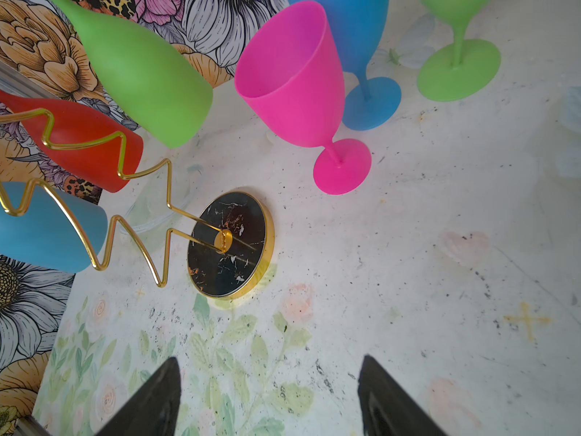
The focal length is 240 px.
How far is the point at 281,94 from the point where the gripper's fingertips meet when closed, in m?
0.167

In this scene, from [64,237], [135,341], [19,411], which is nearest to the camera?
[64,237]

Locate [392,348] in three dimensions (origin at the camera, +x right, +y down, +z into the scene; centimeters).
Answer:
(9.6, 11.7, 23.7)

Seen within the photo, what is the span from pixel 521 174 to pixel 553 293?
0.097 m

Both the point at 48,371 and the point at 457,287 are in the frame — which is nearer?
the point at 457,287

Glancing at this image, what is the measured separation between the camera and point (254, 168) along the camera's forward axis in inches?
15.96

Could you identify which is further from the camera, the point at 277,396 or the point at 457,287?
the point at 277,396

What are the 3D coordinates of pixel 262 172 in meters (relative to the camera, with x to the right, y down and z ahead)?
(-0.047, -0.067, 0.393)

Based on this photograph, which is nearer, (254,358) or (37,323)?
(254,358)

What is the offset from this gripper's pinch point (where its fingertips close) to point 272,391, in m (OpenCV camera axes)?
(-0.011, 0.132, 0.180)

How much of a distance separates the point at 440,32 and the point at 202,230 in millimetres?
403

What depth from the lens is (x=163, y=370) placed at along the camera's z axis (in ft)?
0.258

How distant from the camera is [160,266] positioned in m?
0.438

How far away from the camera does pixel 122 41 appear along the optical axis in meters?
0.198

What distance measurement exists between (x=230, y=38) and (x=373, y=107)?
1.070 ft

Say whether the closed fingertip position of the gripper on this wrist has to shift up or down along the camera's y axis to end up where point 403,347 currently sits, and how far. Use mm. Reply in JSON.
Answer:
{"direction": "down", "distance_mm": 59}

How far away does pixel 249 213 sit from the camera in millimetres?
349

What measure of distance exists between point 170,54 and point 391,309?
31.2cm

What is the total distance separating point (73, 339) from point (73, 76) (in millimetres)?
586

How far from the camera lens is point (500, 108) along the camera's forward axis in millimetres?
269

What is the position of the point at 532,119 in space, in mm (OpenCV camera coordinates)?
(223, -85, 254)

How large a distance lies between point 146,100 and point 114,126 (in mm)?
101

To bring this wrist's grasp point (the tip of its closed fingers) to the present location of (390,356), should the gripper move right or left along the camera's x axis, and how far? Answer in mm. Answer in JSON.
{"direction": "right", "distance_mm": 104}

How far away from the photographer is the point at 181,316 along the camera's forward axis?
1.223 feet

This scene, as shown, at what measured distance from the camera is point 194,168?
486 mm

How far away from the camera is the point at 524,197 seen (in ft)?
0.771

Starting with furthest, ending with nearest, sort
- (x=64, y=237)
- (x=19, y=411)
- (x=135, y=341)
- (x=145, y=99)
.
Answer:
(x=19, y=411) > (x=135, y=341) > (x=64, y=237) > (x=145, y=99)
